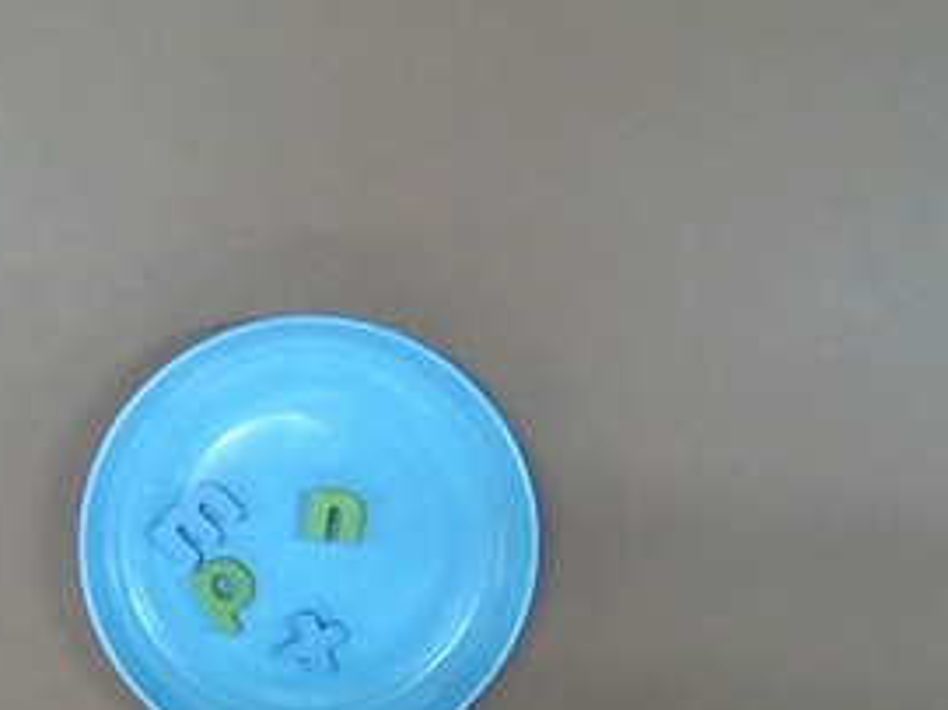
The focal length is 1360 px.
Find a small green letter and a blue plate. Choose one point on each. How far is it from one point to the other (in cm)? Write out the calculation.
Small green letter: at (225, 582), depth ≈ 60.8 cm
Blue plate: at (309, 519), depth ≈ 60.8 cm
Difference across the image ≈ 4.7 cm
Depth difference = 60.8 − 60.8 = 0.0 cm
Total distance = √(difference across the image² + depth difference²) = √(4.7² + 0.0²) = 4.7 cm
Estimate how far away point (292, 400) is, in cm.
60.3
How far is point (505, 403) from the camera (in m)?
0.613
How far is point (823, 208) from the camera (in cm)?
61.1
